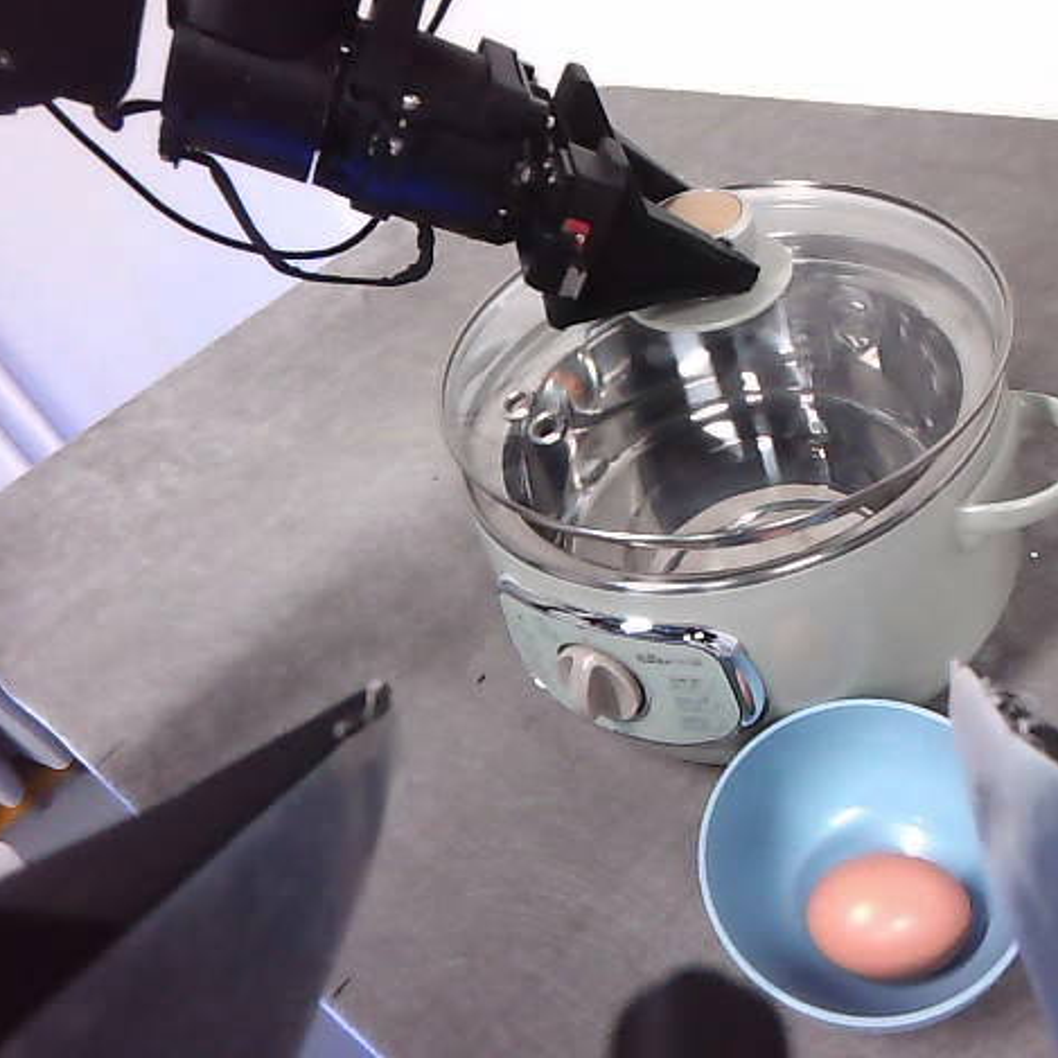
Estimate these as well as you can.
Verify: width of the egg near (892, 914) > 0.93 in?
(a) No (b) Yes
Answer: b
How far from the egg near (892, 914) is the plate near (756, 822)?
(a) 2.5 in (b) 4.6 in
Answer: a
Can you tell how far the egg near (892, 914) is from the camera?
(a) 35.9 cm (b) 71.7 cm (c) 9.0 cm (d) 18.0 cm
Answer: a
